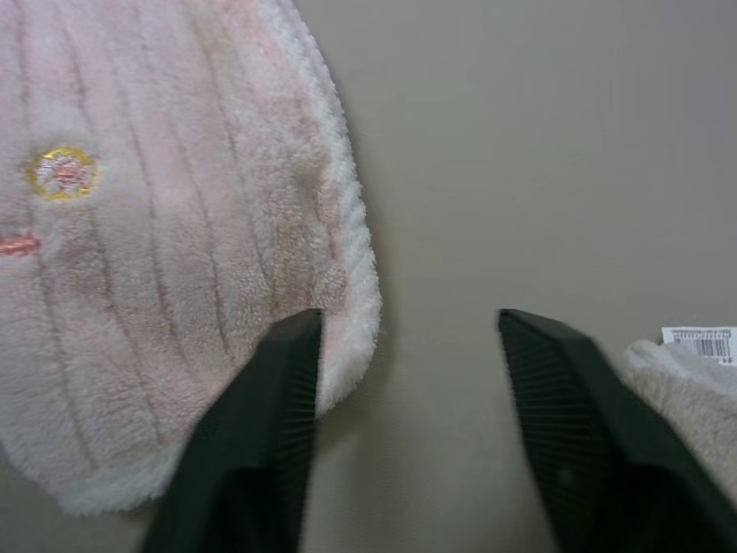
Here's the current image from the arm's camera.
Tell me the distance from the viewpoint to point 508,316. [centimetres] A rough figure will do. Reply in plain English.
Point 508,316 lies at roughly 10 cm from the camera.
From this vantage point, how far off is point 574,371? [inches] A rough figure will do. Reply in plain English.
In camera coordinates, point 574,371 has a depth of 3 in.
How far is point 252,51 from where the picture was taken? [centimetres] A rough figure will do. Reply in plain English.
From the lens, point 252,51 is about 14 cm away.
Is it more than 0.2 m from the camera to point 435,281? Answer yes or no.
No
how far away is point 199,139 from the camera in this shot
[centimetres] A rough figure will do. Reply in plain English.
Looking through the camera, point 199,139 is about 13 cm away.
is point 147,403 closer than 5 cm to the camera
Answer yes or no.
No
